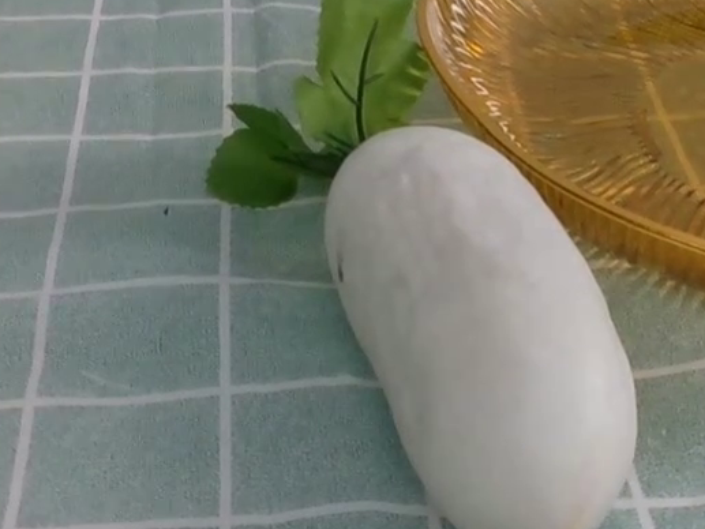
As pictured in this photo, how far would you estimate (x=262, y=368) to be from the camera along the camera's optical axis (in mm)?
305

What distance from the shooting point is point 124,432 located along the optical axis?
28.9cm

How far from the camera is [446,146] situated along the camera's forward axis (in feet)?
0.960

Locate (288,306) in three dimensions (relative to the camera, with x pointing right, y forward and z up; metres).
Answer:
(-0.017, 0.323, -0.011)

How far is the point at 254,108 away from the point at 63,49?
0.334ft

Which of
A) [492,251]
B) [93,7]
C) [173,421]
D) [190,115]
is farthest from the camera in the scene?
[93,7]

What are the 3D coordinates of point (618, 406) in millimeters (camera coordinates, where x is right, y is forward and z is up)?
(53, 242, -28)

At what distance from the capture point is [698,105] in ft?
1.295

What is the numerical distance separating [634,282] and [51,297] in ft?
0.509

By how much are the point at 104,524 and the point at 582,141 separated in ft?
0.628

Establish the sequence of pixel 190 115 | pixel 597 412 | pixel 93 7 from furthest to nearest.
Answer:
pixel 93 7 → pixel 190 115 → pixel 597 412

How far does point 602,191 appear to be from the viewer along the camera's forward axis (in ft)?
1.174

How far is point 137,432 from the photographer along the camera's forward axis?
28.9 cm

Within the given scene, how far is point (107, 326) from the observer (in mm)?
317

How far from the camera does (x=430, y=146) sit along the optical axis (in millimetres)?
292

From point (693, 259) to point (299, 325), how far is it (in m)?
0.100

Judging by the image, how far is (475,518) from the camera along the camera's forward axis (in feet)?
0.794

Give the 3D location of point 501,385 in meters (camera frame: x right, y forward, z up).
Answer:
(0.029, 0.239, -0.024)

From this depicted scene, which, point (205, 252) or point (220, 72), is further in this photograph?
point (220, 72)

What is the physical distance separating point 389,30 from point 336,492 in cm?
13.8

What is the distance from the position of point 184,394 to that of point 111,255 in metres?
0.060

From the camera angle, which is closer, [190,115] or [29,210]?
[29,210]

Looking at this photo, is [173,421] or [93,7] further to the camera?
[93,7]
